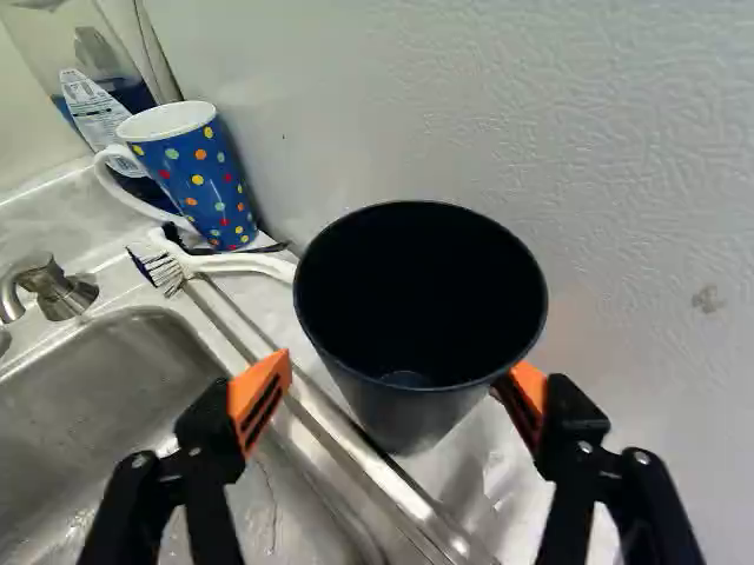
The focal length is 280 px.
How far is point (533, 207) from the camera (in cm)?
12.6
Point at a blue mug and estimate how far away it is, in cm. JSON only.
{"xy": [173, 141], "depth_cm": 24.3}
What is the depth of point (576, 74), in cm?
9.1
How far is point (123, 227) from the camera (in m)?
0.367
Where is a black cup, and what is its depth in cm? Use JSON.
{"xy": [420, 297], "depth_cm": 16.6}
